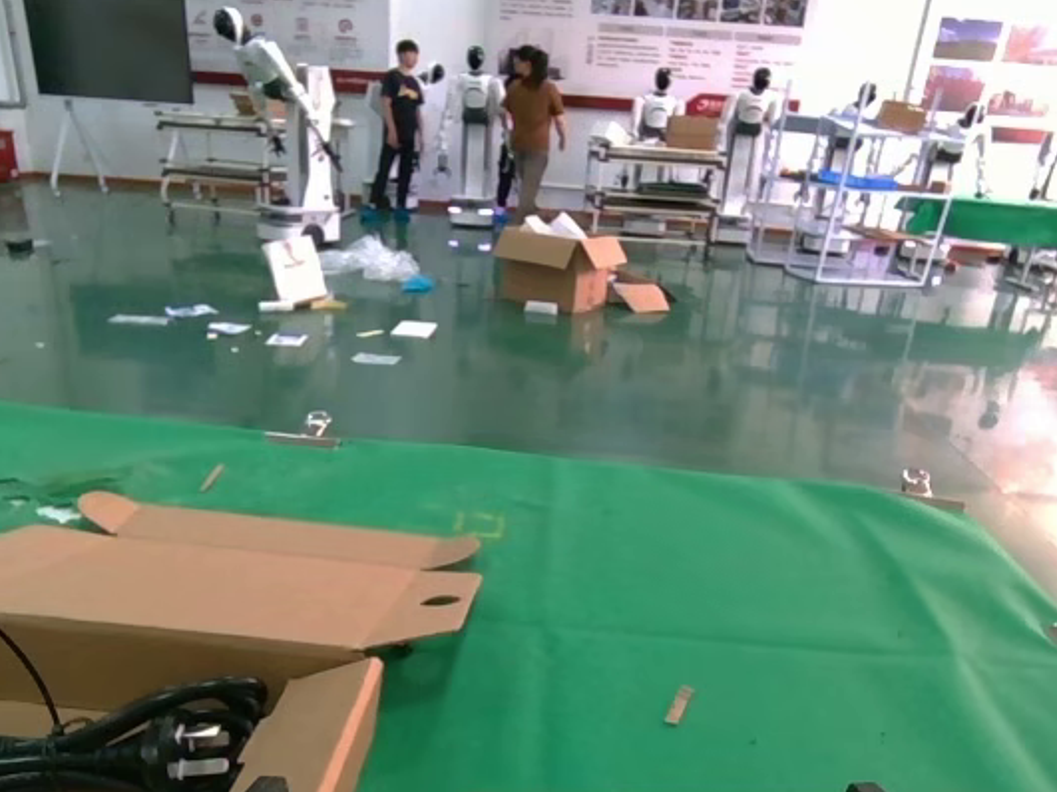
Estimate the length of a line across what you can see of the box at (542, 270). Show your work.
Actual size ≈ 56.8 cm
Edge pixels: (503, 267), (608, 276)
Size in pixels = √((608 - 503)² + (276 - 267)²) = 105 px
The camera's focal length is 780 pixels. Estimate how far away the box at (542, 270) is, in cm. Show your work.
Distance from the camera = focal length · actual size / size in pixels = 780 · 56.8 / 105 = 421.9 cm
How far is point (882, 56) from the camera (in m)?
5.10
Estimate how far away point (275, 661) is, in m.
0.39
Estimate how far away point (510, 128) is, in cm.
520.6
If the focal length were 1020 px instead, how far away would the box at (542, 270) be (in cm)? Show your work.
Distance from the camera = focal length · actual size / size in pixels = 1020 · 56.8 / 105 = 551.8 cm
